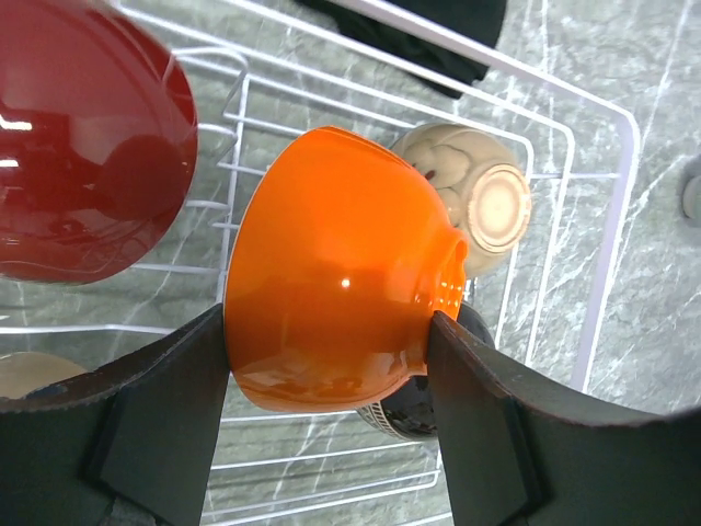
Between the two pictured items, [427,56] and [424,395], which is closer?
[424,395]

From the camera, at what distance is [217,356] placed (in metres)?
0.127

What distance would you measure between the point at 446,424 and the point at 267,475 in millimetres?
235

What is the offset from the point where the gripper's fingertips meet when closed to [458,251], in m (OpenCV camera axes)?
(0.045, -0.023, 0.004)

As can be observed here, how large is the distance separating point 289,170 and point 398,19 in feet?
0.292

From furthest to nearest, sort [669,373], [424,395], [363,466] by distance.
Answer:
[669,373] > [363,466] > [424,395]

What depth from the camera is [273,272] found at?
0.409 ft

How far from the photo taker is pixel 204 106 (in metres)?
0.250

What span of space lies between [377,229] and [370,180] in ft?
0.061

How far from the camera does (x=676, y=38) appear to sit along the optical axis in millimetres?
438

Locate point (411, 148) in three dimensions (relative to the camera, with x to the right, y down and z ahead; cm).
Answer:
(3.9, -7.3, 26.7)

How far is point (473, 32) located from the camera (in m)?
0.306

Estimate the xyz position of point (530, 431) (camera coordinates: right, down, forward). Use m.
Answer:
(0.027, 0.025, 0.064)

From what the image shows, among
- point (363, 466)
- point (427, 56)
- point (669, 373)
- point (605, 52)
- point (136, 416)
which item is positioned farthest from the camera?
point (669, 373)

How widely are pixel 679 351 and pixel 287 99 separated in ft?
1.897

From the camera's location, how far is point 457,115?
33.2cm

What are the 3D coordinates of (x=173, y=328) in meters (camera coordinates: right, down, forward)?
(-0.108, 0.038, 0.263)

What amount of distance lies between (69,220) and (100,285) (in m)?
0.116

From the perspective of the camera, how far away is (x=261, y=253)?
0.411 ft

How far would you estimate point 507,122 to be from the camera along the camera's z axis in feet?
1.166

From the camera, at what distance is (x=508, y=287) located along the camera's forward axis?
0.377 metres

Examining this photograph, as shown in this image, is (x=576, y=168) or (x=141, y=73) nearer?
(x=141, y=73)

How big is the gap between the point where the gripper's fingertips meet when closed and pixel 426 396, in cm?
13.4

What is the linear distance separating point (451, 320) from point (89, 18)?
0.500 feet

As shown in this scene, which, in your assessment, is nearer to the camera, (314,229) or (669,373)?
(314,229)

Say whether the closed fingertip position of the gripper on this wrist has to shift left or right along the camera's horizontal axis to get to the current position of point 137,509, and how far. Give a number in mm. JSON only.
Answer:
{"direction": "left", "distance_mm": 34}

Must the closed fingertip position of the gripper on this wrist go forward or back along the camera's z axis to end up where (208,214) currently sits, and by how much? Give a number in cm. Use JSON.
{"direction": "forward", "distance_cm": 11.3}
